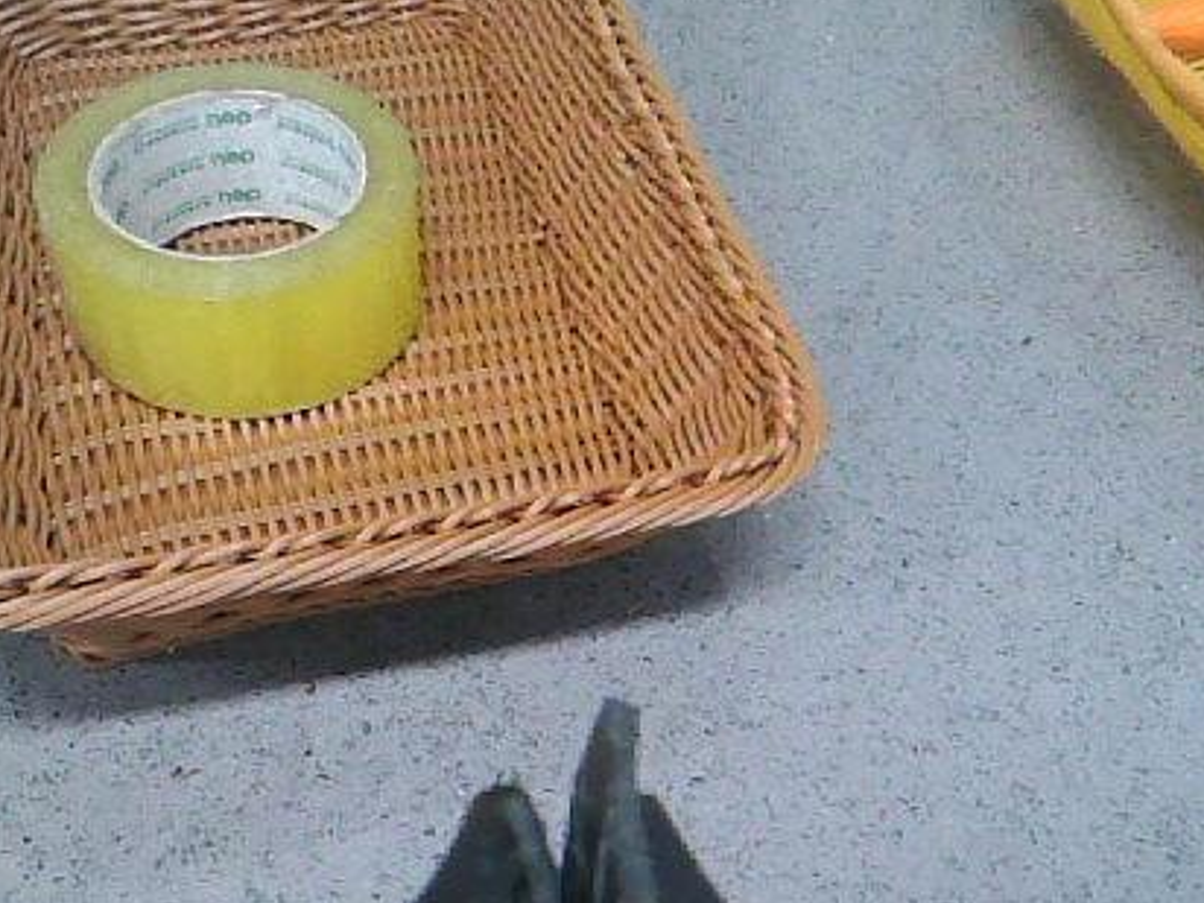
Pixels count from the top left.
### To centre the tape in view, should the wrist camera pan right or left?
Left

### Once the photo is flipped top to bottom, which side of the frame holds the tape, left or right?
Left

